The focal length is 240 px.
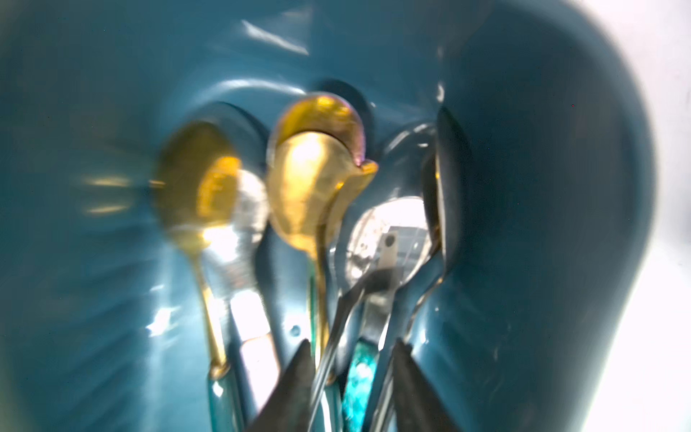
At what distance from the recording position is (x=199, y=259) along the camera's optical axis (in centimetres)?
9.8

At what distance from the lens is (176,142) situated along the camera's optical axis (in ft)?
0.310

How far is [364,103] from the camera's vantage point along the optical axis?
101mm

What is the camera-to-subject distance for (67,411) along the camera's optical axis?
3.53 inches

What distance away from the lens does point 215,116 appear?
0.094 metres

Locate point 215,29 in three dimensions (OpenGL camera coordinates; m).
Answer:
(-0.048, 0.064, -0.089)

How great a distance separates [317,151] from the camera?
92 mm

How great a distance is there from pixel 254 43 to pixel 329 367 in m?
0.126

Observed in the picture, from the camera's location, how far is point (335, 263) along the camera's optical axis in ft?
0.322

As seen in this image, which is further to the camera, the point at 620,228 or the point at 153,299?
the point at 153,299

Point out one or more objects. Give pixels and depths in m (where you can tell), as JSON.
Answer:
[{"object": "storage box", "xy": [542, 186]}, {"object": "spoon", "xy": [391, 234], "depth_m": 0.096}]

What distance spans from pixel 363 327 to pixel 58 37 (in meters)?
0.128

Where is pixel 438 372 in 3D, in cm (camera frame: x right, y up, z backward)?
(4.3, -6.8, -11.2)

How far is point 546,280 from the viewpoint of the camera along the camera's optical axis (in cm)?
7.4

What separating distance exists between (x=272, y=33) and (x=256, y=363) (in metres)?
0.126

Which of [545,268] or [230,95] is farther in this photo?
[230,95]

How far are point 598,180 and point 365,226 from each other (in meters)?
0.068

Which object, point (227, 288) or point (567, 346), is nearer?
point (567, 346)
